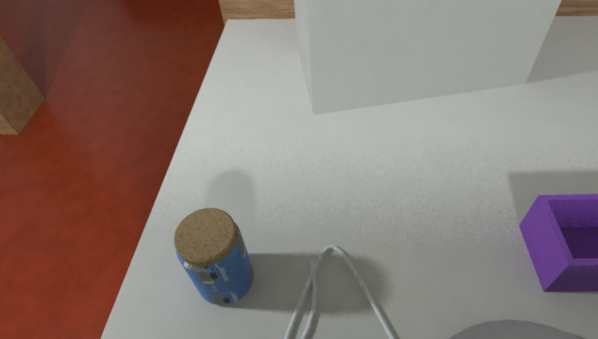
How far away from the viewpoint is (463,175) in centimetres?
62.5

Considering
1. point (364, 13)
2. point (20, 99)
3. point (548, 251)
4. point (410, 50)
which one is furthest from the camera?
point (20, 99)

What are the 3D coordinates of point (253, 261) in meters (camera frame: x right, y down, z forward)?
(-0.062, 0.125, 0.558)

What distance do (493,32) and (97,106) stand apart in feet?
5.733

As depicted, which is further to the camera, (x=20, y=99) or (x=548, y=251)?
(x=20, y=99)

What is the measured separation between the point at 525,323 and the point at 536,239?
11.0 cm

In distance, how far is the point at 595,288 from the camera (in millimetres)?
492

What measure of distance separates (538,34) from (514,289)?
0.421 m

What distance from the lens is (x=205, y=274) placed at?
44.8cm

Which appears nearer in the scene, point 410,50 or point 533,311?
point 533,311

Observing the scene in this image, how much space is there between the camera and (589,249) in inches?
20.90

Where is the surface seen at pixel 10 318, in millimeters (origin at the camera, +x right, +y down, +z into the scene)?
(-887, 457, 1260)

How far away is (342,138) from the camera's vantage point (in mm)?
693

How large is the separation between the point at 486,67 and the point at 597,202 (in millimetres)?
299

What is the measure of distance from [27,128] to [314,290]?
1820 mm

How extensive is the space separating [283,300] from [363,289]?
10.3cm

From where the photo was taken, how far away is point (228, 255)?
0.447 m

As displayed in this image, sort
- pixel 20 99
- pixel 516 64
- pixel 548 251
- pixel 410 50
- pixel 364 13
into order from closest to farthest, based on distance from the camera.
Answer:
pixel 548 251 < pixel 364 13 < pixel 410 50 < pixel 516 64 < pixel 20 99

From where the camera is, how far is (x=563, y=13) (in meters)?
0.874

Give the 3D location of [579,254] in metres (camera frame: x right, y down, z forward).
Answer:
(0.361, 0.110, 0.528)

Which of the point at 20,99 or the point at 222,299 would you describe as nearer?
the point at 222,299

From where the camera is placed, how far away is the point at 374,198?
0.610 m

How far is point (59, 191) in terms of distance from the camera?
157.3cm
